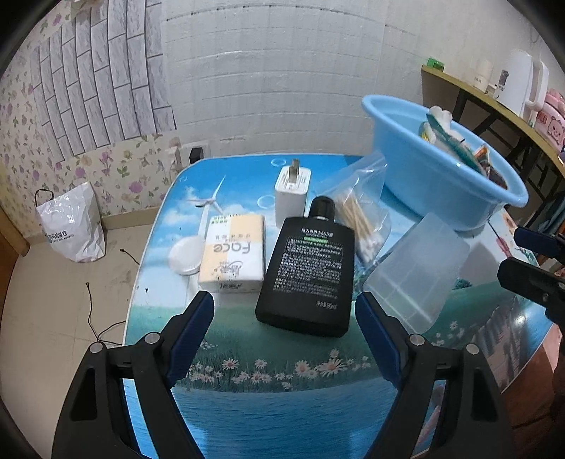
Input: Which is further off, pixel (375, 197) or pixel (448, 252)?
(A) pixel (375, 197)
(B) pixel (448, 252)
Output: (A)
Input: Which is nearest the camera out of pixel (114, 254) and pixel (286, 157)?
(A) pixel (286, 157)
(B) pixel (114, 254)
Output: (A)
Input: camera to pixel (204, 70) distance pls
(A) 47.8 centimeters
(B) 149.5 centimeters
(C) 84.6 centimeters
(D) 27.1 centimeters
Output: (A)
Input: Is pixel (186, 297) set back farther from the camera than pixel (201, 179)?
(A) No
(B) Yes
Output: (A)
Input: Determine the distance from pixel (375, 197) to pixel (201, 179).
(A) 20.2 centimeters
(B) 39.0 centimeters
Output: (A)
Input: what's the real distance pixel (204, 70) to pixel (286, 157)
(A) 14.5 centimeters
(B) 49.7 centimeters
(C) 26.9 centimeters
Output: (B)
